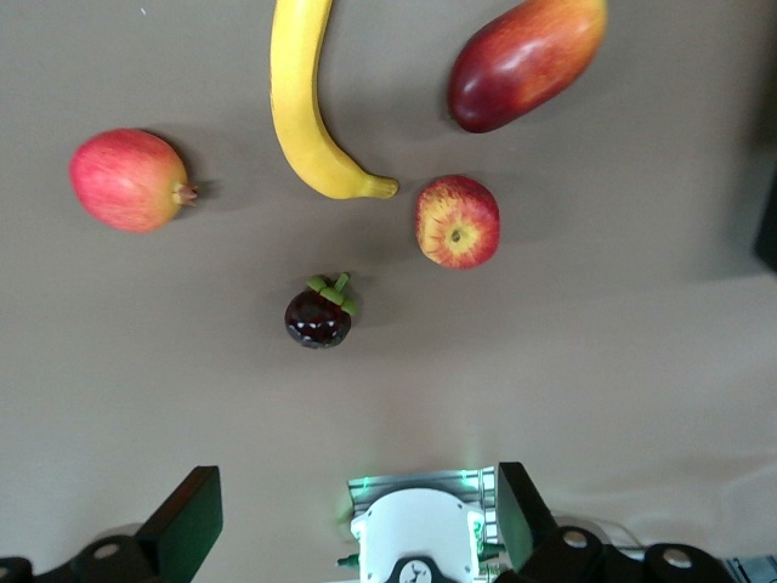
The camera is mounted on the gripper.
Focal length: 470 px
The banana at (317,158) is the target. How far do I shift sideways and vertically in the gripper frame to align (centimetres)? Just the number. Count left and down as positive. (+4.7, -15.0)
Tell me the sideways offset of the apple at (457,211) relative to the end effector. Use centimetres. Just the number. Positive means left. -5.9
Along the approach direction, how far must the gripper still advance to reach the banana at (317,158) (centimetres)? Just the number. 20.9
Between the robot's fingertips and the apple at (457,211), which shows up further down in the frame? the robot's fingertips
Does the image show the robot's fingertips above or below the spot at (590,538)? above
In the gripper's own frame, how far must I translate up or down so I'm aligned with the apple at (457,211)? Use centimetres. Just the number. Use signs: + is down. -10.9
